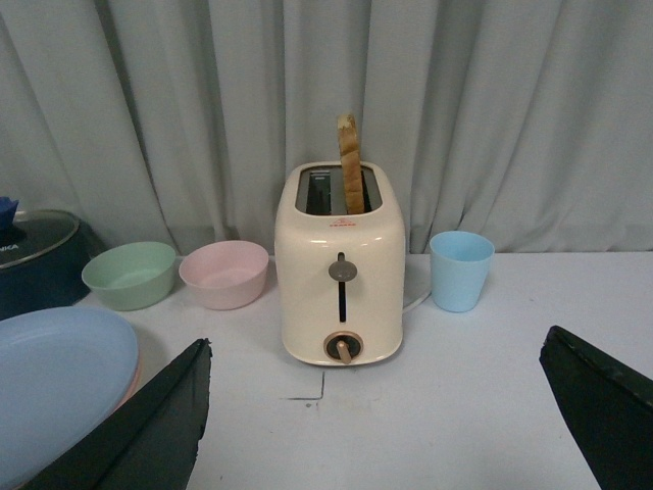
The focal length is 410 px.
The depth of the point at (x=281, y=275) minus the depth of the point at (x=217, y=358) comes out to -61mm.
